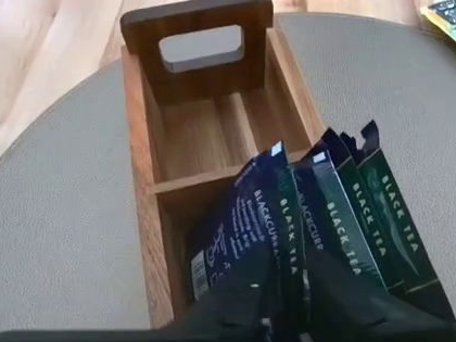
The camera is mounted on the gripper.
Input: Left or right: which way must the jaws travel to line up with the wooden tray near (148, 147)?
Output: Confirmed: left.
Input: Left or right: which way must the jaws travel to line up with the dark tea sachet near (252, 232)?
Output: Confirmed: left.
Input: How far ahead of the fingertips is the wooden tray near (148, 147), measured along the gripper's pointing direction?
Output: 4.2 cm.
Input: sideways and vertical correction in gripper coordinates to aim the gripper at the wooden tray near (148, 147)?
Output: Go 5.2 cm left and 2.5 cm up.
